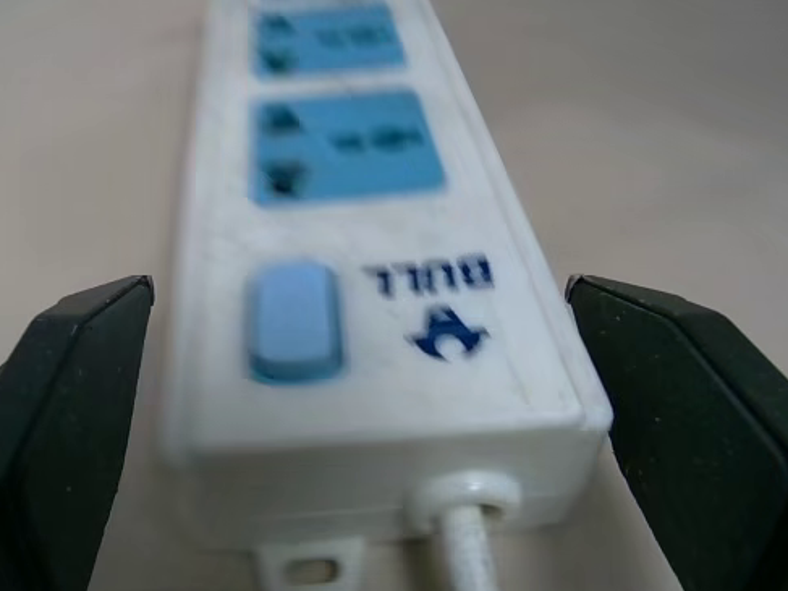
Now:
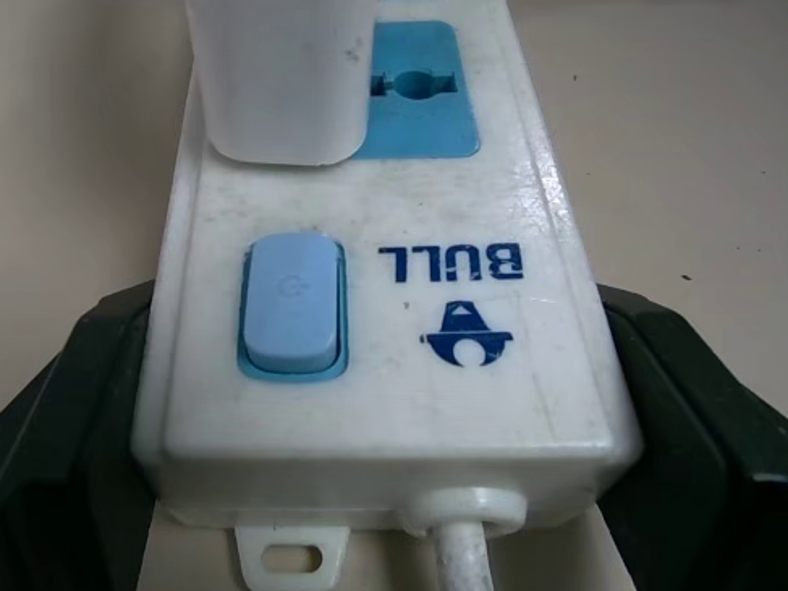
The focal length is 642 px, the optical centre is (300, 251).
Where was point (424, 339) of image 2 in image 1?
moved
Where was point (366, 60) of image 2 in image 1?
moved
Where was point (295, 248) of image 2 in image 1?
moved
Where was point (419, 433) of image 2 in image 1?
moved
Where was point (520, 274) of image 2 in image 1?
moved
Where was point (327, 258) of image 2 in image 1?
moved
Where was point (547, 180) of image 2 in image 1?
moved
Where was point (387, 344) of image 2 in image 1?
moved
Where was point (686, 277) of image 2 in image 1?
out of view
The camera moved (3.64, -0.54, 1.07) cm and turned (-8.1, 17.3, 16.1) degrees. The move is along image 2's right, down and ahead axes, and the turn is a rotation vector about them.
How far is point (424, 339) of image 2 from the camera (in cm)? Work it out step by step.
Match in image 1: it moved, so can't triangulate
Estimated depth: about 7.8 cm
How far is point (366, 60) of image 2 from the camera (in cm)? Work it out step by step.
Match in image 1: it moved, so can't triangulate
Estimated depth: about 8.5 cm
